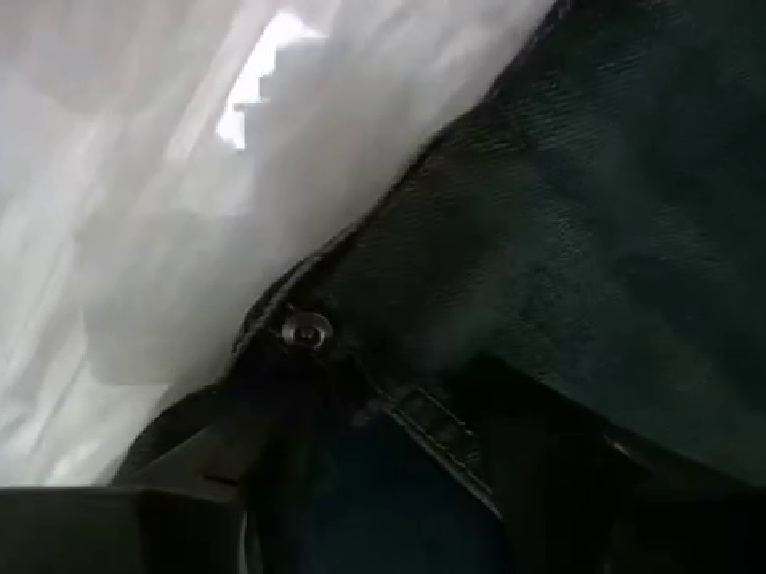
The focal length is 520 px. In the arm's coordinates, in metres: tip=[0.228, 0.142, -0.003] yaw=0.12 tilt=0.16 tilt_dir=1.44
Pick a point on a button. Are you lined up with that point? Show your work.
Button: at (305, 334)
Going straight down, the gripper lands at: (392, 383)
Gap right in the picture ≈ -0.018 m
Gap up in the picture ≈ 0.011 m
Picture right, in the arm's axes = (cos(yaw), sin(yaw)) = (cos(0.12), sin(0.12)) = (0.993, 0.120)
Picture up, in the arm's axes = (-sin(yaw), cos(yaw)) = (-0.120, 0.993)
Move = gap right × picture right + gap up × picture up = -0.018 × (0.993, 0.120) + 0.011 × (-0.120, 0.993) = (-0.019, 0.009) m
Goal = tip + move = (0.228, 0.142) + (-0.019, 0.009) = (0.209, 0.151) m
Distance to move = √((-0.019)² + 0.009²) = 0.021 m
Lined up (within 0.02 m)? 0.021 ≥ 0.02, so no
